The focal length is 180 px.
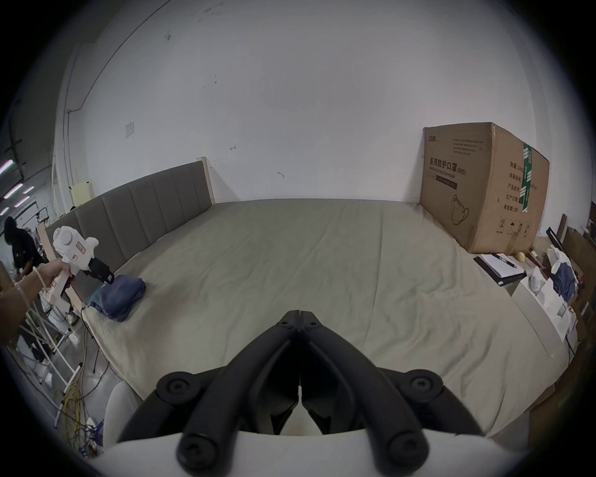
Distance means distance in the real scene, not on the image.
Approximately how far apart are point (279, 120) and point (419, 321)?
1.165 meters

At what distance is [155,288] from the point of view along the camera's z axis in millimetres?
435

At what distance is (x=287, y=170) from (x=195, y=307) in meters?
0.950

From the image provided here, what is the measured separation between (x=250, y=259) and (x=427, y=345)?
531 mm

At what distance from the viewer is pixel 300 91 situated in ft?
2.657

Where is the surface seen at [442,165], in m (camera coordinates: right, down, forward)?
(0.726, -0.370, 0.637)

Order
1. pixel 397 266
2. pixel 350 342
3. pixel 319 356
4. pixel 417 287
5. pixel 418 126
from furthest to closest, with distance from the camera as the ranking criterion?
pixel 418 126 > pixel 397 266 > pixel 417 287 > pixel 350 342 > pixel 319 356

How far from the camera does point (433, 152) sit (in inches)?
27.87

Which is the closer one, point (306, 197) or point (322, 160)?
point (322, 160)

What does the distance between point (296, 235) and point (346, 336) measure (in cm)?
43.8

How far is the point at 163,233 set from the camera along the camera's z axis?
31.91 inches

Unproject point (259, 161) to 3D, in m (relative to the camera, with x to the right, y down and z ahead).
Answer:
(-0.252, -0.515, 1.081)

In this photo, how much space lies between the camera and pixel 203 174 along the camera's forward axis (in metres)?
1.123

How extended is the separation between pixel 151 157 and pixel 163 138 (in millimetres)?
269

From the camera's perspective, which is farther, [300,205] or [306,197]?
[306,197]

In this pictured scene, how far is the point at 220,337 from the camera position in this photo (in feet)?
1.007

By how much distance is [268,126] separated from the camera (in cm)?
95.7

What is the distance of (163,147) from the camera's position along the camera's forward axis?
3.701ft

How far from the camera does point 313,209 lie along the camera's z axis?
3.021 ft

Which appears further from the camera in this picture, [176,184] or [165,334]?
[176,184]

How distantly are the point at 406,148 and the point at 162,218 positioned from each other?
4.856 ft

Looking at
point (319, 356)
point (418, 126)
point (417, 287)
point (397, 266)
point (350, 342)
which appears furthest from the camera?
point (418, 126)

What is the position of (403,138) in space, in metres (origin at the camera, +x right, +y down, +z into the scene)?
(0.629, -0.599, 0.824)
